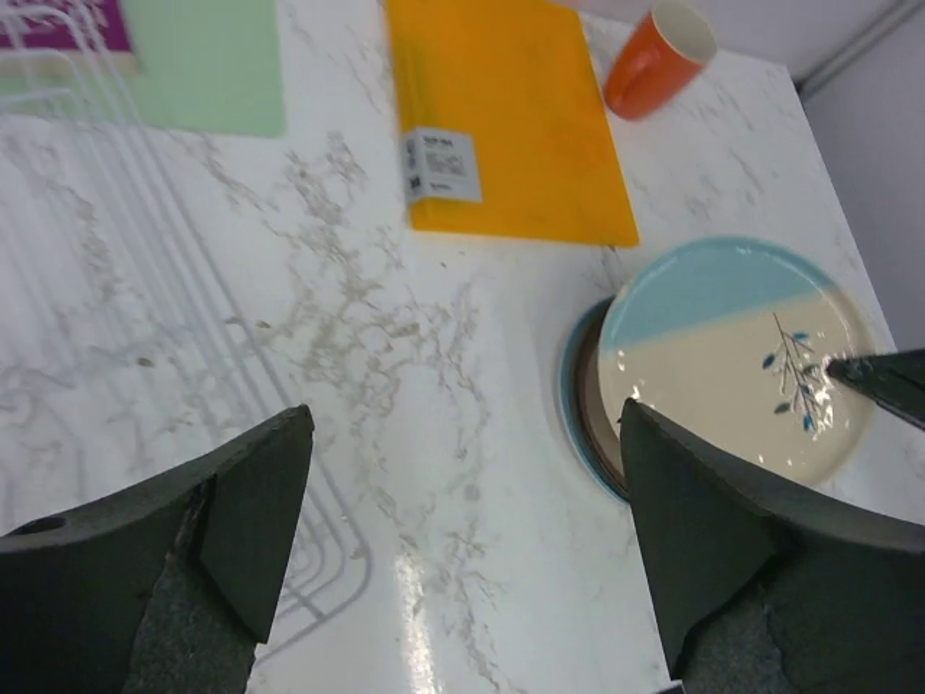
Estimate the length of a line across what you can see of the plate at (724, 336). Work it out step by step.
Real span ≈ 17.2 cm
Edges: (609, 312), (827, 376)
Apparent span = √((827 − 609)² + (376 − 312)²) = 227 px
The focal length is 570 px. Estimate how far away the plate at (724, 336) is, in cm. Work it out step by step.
Depth = focal length × real span / apparent span = 570 × 17.2 / 227 = 43.2 cm
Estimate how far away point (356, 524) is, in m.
0.386
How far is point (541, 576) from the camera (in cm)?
42.4
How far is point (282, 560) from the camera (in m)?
0.126
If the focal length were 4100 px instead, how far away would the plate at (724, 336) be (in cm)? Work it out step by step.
Depth = focal length × real span / apparent span = 4100 × 17.2 / 227 = 310.7 cm
